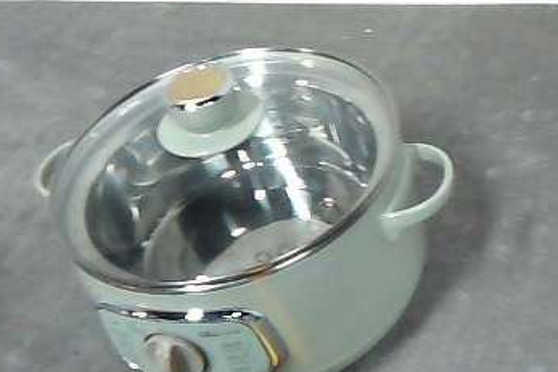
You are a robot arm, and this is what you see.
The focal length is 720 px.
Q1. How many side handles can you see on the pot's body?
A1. Two

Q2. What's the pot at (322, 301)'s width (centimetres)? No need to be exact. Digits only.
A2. 23

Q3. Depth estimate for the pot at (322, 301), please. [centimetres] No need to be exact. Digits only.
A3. 44

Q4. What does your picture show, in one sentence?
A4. It shows a pale green electric pot with a clear lid and a front dial, resting on a grey surface.

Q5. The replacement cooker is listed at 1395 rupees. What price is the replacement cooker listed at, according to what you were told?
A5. 1395 rupees

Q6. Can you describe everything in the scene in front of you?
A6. I see a pale green electric cooking pot with two loop side handles, sitting on a mottled grey surface. It is covered by a clear lid with a shiny metal rim and a green knob topped in a tan colour, and the shiny metal interior shows through. A control panel with a dial is on the front of the pot.

